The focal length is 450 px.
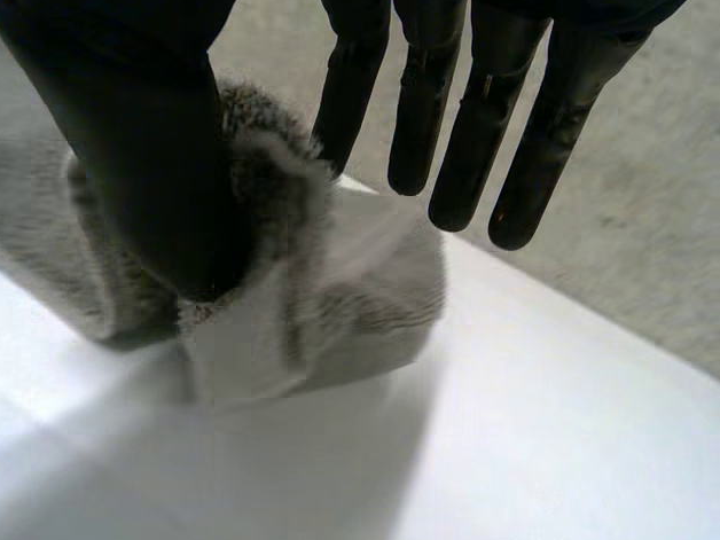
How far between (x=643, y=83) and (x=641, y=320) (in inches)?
11.29

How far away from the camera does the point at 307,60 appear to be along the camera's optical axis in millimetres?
620

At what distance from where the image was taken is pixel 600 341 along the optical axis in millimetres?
511

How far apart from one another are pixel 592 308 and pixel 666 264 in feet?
0.329

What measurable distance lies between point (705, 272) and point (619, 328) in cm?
11.7

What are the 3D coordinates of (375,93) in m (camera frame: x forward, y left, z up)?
(0.600, -0.021, 0.236)

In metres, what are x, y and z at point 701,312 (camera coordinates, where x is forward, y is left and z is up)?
(0.550, -0.417, -0.052)

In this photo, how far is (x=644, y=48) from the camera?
50.5 centimetres

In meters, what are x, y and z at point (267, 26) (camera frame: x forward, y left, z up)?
(0.625, 0.129, 0.341)

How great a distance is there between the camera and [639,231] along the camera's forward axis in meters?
0.550

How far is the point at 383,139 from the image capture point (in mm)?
615

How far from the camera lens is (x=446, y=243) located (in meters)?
0.558

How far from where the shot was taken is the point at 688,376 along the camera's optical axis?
53.2cm

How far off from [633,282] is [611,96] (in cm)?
22.8

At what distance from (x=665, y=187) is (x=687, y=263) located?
9.6 centimetres

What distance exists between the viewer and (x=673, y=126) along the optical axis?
0.514 meters

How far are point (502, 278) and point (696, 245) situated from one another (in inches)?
9.20

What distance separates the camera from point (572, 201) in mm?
564
